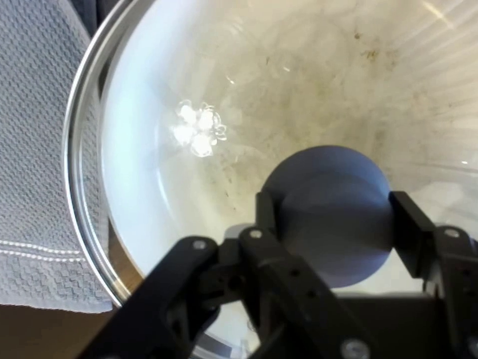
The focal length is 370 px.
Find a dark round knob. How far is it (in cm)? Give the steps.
Position in the image: (336, 234)
Endpoints: (281, 163), (387, 257)
Span in pixels = √((387 − 281)² + (257 − 163)²) = 142 px
Real span ≈ 5.9 cm
Distance from the camera = focal length × real span / span in pixels = 370 × 5.9 / 142 = 15.4 cm
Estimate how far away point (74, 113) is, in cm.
17.9
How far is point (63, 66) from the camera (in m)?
0.254
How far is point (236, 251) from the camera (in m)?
0.123
